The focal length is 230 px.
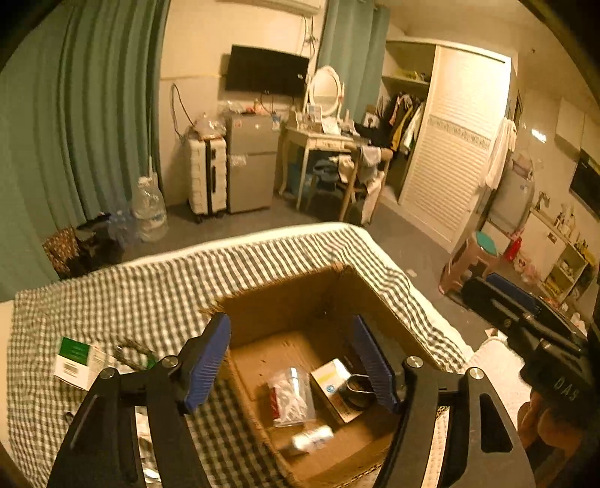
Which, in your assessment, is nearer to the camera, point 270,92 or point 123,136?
point 123,136

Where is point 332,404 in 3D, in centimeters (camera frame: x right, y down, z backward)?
(6.4, 22.6, -29.8)

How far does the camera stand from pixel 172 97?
1329 mm

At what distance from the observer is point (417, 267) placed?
164.5 centimetres

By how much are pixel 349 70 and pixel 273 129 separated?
119.0cm

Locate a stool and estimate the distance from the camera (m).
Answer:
[474,263], 1.238 m

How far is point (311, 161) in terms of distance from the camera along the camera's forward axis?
183.4cm

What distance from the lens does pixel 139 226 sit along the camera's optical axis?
1.35 m

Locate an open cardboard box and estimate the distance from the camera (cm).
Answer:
[371, 304], 33.8 cm

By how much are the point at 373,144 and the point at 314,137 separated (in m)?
0.77

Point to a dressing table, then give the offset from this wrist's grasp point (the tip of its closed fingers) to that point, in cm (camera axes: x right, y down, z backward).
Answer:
(323, 139), offset (27.0, -101.9, -161.5)

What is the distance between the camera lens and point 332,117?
1.99m

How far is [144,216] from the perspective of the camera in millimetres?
1327

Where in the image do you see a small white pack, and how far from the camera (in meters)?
(311, 437), 0.213 meters

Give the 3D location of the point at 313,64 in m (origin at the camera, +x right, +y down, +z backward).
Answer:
(0.217, -1.818, -1.616)

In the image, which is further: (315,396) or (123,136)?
(123,136)

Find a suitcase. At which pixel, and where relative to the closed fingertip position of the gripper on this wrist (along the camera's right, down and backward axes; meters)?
(206, 176), offset (-0.610, -0.618, -1.404)

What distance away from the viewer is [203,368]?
8.0cm

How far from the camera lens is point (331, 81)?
5.713ft

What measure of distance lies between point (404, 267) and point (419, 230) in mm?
765

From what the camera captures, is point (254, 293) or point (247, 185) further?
point (247, 185)

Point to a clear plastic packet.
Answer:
[289, 398]

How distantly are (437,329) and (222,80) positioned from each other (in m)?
2.10
